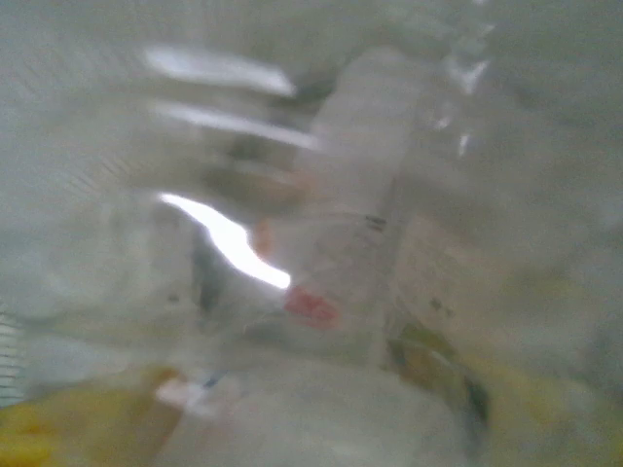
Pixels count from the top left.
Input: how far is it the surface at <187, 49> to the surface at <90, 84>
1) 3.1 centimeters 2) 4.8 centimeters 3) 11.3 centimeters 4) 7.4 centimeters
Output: 4
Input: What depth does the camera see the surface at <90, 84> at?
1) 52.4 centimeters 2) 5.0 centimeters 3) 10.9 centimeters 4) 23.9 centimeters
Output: 4
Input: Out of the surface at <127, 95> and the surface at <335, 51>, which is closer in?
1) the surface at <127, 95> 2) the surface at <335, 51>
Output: 2
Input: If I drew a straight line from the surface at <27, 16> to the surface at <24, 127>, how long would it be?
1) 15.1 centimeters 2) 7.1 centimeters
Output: 2
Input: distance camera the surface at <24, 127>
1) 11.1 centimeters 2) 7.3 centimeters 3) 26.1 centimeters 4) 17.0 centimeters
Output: 3
